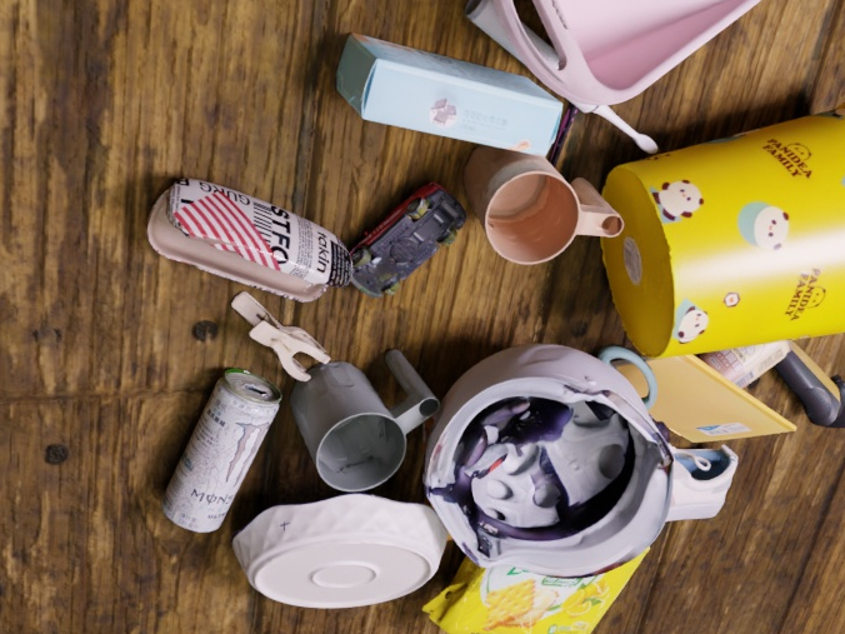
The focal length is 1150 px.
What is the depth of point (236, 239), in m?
0.915
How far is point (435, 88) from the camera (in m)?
0.926
